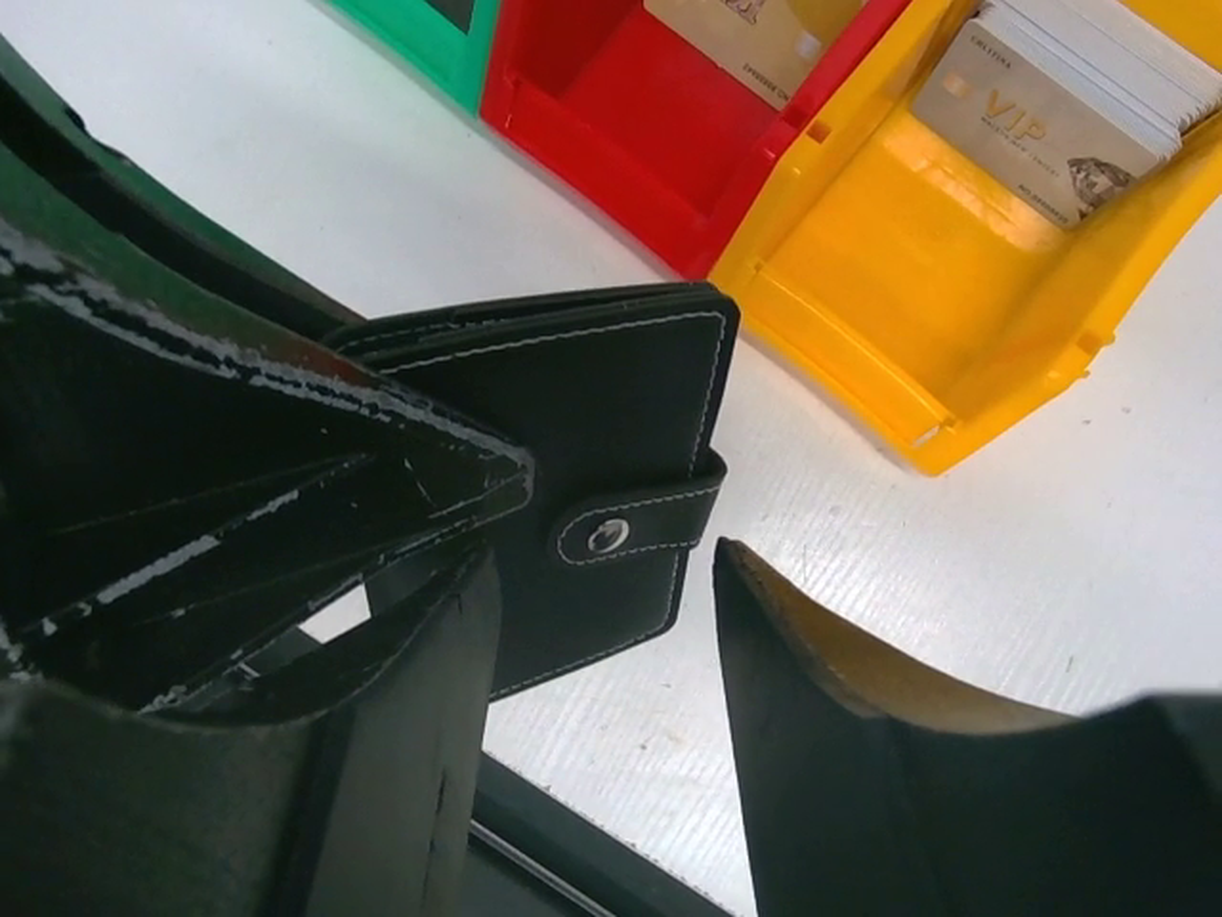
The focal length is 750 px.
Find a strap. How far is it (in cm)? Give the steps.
Pixel: (617, 526)
Opposite edges: (559, 555), (717, 493)
Size in pixels = √((717 − 559)² + (555 − 493)²) = 170 px
Physical size ≈ 3.9 cm
Depth = focal length × physical size ÷ size in pixels = 750 × 3.9 ÷ 170 = 17.2 cm
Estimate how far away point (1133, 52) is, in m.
0.258
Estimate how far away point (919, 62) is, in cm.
27.6
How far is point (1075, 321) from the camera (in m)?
0.246
